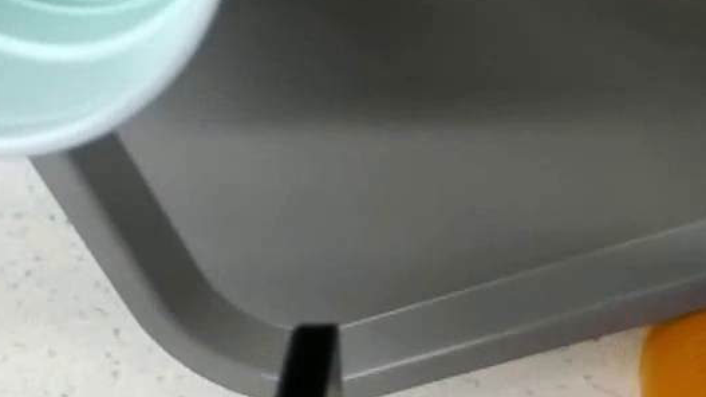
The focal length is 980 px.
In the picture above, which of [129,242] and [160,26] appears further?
[129,242]

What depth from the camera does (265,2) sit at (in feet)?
0.879

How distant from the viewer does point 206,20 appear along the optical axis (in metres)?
0.144

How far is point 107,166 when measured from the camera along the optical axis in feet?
0.960

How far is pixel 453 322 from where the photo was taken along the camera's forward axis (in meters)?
0.302

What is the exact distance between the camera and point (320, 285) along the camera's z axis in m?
0.311

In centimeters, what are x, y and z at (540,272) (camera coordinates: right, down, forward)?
(5.8, 2.3, 29.6)

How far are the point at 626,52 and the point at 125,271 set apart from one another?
0.525ft

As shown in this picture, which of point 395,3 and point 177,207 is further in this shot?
point 177,207

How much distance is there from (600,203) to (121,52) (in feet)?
0.523

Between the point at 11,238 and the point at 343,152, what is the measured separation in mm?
114

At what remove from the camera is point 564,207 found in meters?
0.285

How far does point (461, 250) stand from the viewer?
29.7 centimetres

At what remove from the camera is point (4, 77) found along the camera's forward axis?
0.580ft

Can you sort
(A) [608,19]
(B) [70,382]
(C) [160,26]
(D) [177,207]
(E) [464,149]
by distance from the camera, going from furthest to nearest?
(B) [70,382]
(D) [177,207]
(E) [464,149]
(A) [608,19]
(C) [160,26]

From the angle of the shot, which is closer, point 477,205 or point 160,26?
point 160,26

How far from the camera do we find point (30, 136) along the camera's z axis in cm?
15.9

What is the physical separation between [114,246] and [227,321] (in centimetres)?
4.4

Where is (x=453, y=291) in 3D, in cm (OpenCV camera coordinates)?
(3.2, 2.9, 30.5)

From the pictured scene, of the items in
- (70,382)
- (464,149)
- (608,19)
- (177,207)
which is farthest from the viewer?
(70,382)

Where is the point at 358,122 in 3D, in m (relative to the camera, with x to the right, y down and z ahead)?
(0.002, -0.021, 0.281)

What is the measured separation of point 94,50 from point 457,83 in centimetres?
11.8

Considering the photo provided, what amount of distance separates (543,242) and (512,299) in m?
0.020
